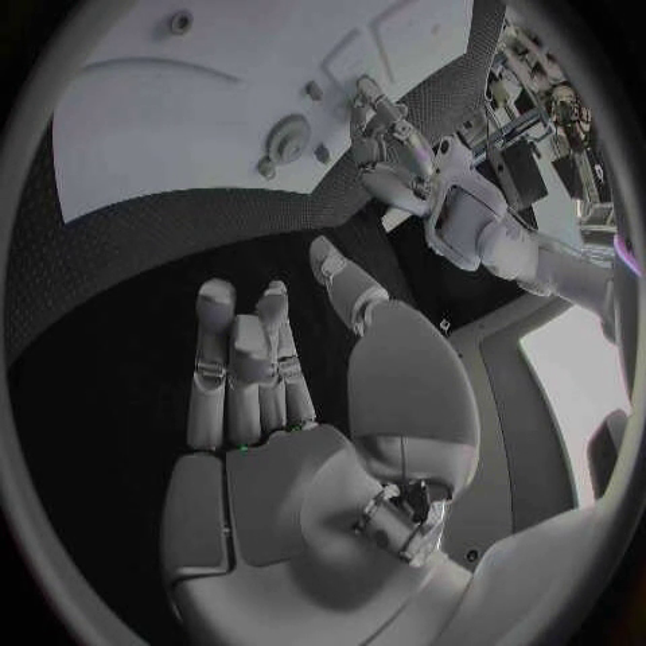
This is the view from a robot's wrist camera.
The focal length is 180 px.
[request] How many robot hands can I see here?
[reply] There are two robot hands in view.
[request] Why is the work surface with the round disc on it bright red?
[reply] The work surface isn't red; it is a pale whitish grey.
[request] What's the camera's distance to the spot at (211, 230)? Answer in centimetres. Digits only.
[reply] 24.8
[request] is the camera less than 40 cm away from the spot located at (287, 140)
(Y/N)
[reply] Y
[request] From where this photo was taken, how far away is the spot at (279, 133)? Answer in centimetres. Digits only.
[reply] 15.9
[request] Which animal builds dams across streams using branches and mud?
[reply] The beaver
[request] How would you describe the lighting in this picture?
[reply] Rather dim, with dark edges
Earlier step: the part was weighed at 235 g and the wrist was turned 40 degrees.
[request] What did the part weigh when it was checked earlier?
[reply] 235 g
